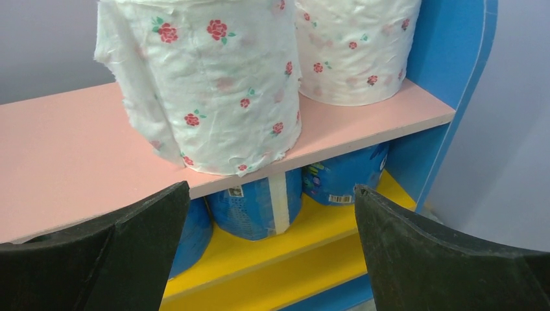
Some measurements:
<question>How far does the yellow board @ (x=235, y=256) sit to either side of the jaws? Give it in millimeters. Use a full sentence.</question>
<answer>The lateral offset of the yellow board @ (x=235, y=256) from the gripper fingertips is 41 millimeters left.</answer>
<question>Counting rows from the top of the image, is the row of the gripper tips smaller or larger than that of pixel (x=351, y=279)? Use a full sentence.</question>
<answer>The row number is smaller for the gripper tips.</answer>
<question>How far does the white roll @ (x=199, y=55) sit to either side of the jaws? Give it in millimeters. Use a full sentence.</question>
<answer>The lateral offset of the white roll @ (x=199, y=55) from the gripper fingertips is 35 millimeters left.</answer>
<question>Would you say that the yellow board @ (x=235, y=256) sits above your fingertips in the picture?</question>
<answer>No.</answer>
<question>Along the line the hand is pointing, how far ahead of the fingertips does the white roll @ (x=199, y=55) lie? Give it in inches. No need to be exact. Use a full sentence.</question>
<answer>The forward offset of the white roll @ (x=199, y=55) from the gripper's fingertips along the gripper's pointing direction is 2 inches.</answer>
